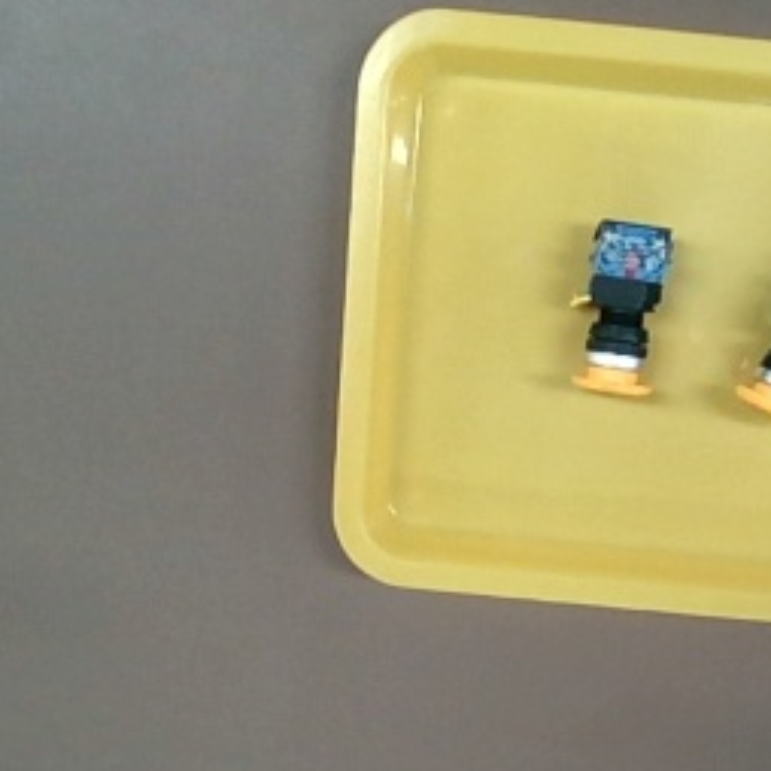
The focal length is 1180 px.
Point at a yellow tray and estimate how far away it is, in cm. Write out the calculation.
Pixel: (505, 132)
Endpoints: (682, 612), (737, 41)
Span in pixels = sqrt((737 - 682)^2 + (612 - 41)^2) = 574 px
Physical span ≈ 26.7 cm
Depth = focal length * physical span / span in pixels = 1180 * 26.7 / 574 = 54.9 cm
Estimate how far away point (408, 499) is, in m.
0.593
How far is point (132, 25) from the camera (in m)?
0.543
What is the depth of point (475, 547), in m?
0.590
